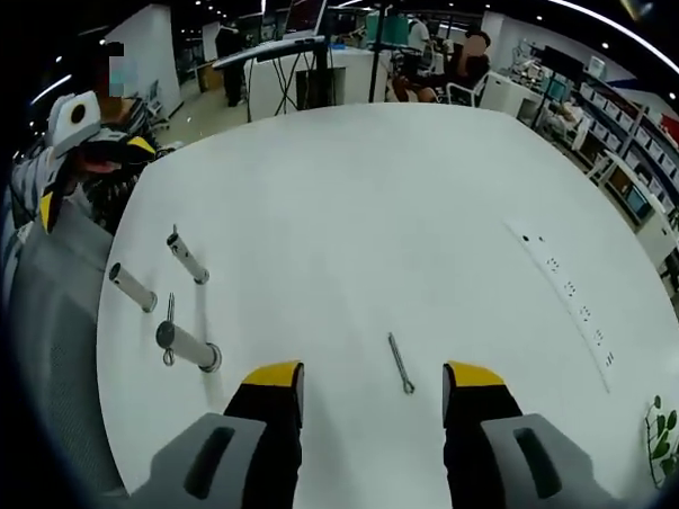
1. Is the loose cotter pin seen at [401, 362] less than 70 millimetres out from the lens? Write 1 for yes and 0 for no.
0
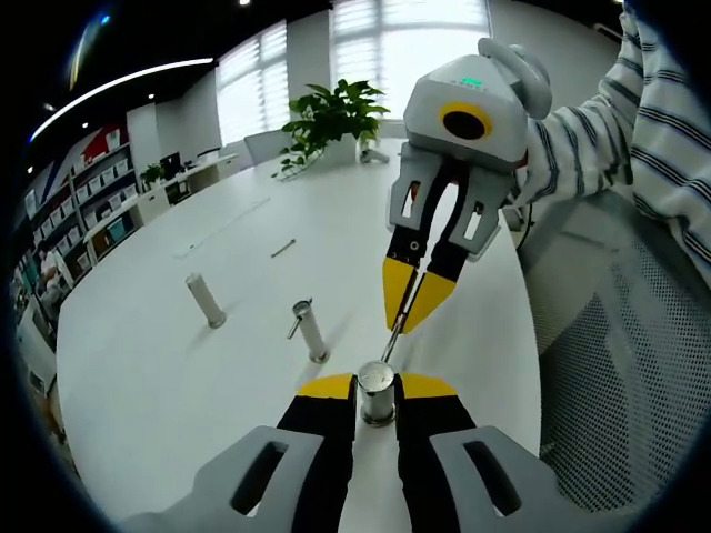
2. Is the loose cotter pin seen at [283, 250] less than 230 millimetres out from the lens? Write 1 for yes and 0 for no.
0
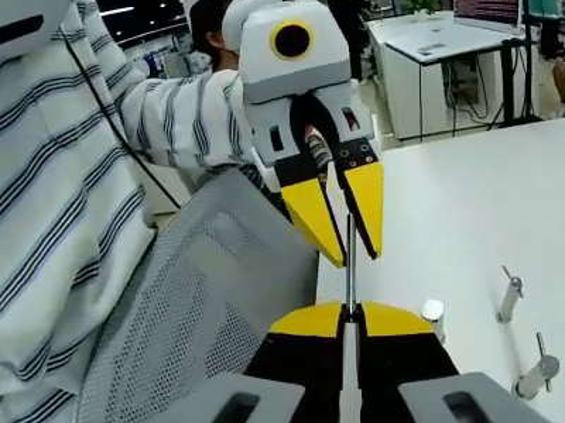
3. Is the point at [216, 236] less than 210 millimetres out from the lens? Write 1 for yes and 0 for no.
0
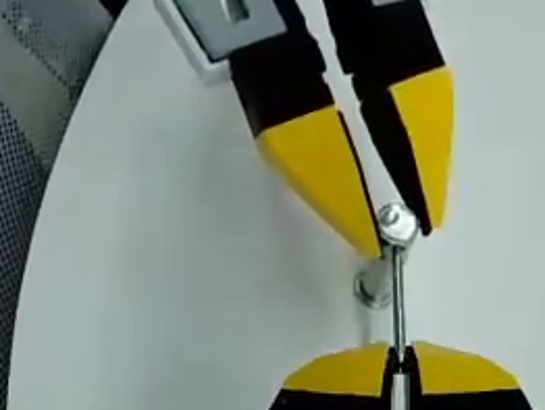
4. Is the point at [496, 331] less than 300 millimetres out from the lens? Write 1 for yes and 0 for no.
1
